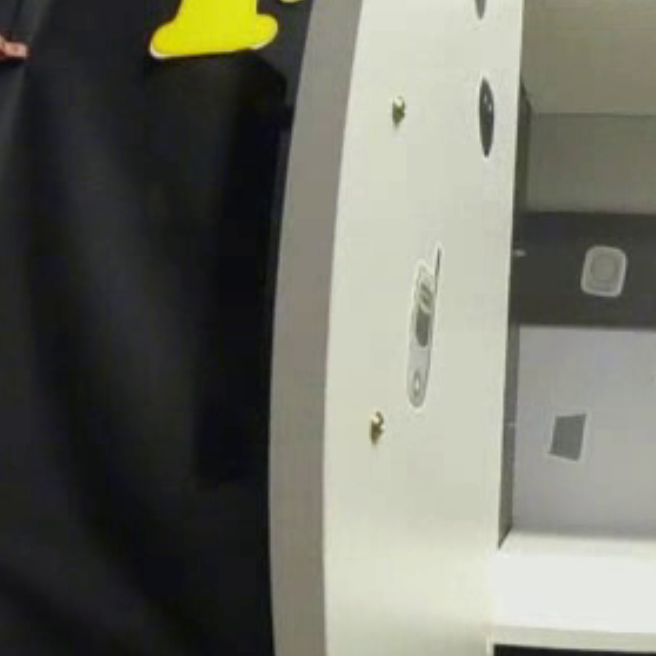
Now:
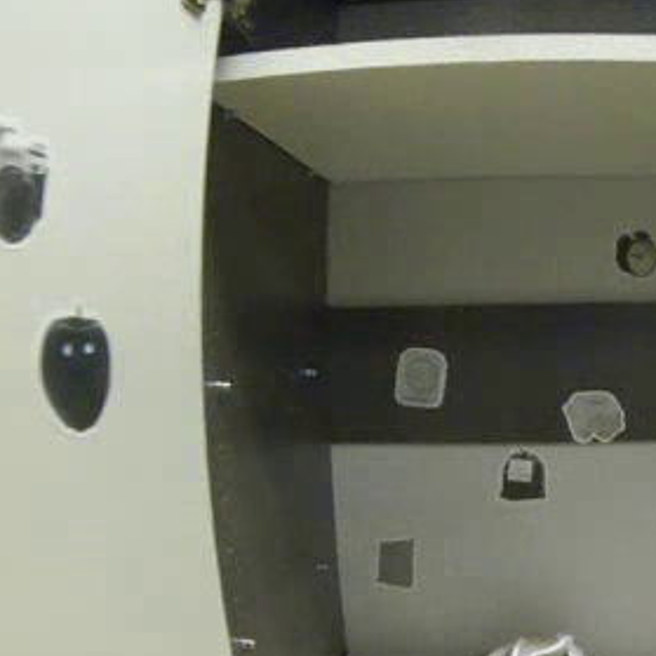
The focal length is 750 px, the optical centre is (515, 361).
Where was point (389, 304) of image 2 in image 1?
[580, 210]
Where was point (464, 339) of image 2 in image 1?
[642, 242]
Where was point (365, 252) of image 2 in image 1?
[563, 169]
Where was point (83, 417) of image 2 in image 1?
[478, 159]
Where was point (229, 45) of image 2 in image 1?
out of view
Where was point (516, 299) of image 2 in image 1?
out of view
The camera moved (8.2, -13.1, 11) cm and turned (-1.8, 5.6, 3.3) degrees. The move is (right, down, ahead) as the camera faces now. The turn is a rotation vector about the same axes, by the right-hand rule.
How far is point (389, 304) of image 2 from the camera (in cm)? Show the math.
In image 1: (580, 210)
Lens distortion: too large to triangulate
Depth by eye ≈ 57.5 cm
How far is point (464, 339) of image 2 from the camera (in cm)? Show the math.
In image 1: (642, 242)
Lens distortion: too large to triangulate
Depth by eye ≈ 57.6 cm
